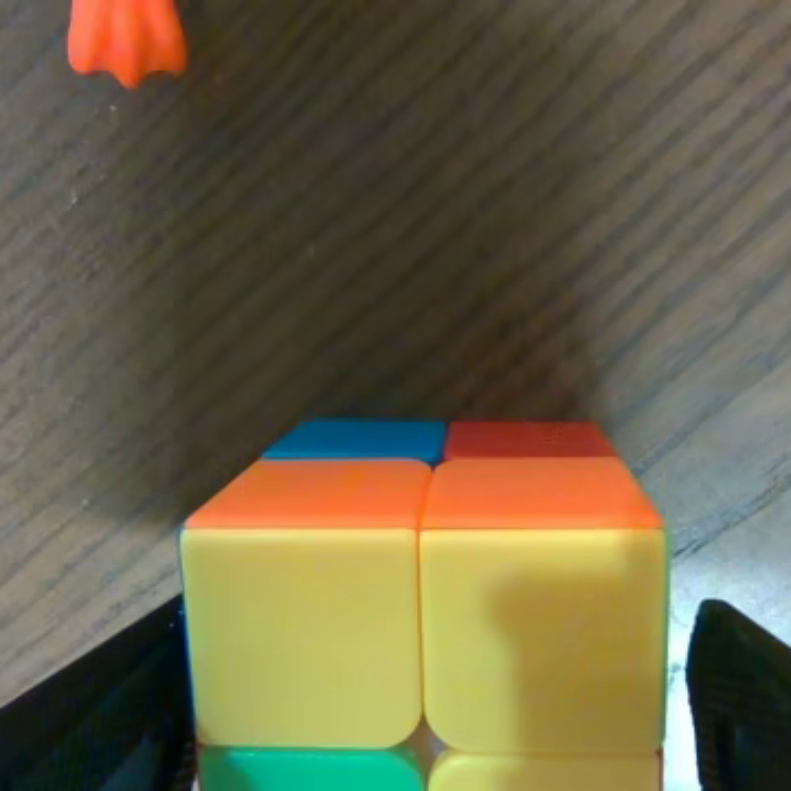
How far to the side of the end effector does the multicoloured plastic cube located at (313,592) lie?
14 mm to the left

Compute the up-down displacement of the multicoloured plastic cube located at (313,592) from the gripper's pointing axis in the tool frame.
22 mm up

